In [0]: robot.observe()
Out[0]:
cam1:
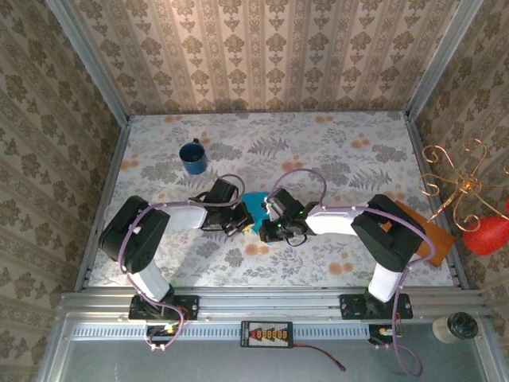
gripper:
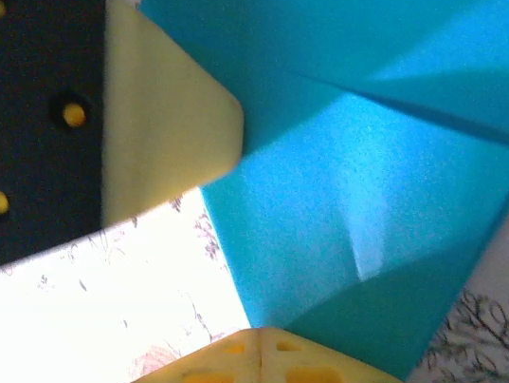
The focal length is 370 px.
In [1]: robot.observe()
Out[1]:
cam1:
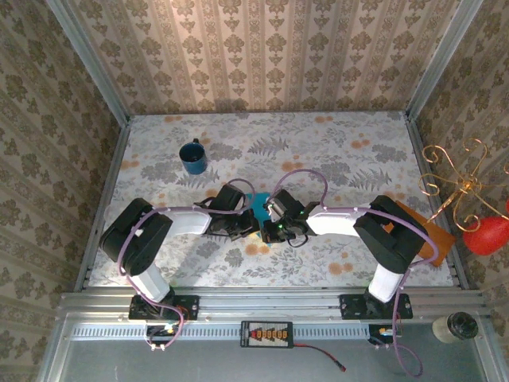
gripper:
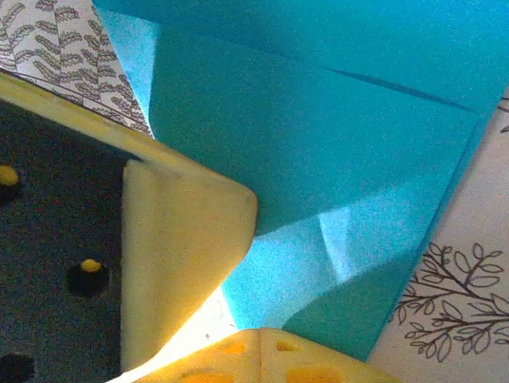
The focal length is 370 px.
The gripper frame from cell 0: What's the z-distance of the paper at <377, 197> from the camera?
Estimated at 2.9 in.
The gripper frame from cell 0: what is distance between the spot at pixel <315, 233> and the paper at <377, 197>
About 0.6 in apart.
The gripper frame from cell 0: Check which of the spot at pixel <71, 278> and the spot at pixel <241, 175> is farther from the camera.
I'd go with the spot at pixel <71, 278>.
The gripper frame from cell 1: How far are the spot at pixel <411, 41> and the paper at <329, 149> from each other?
Looks like 0.9 in.
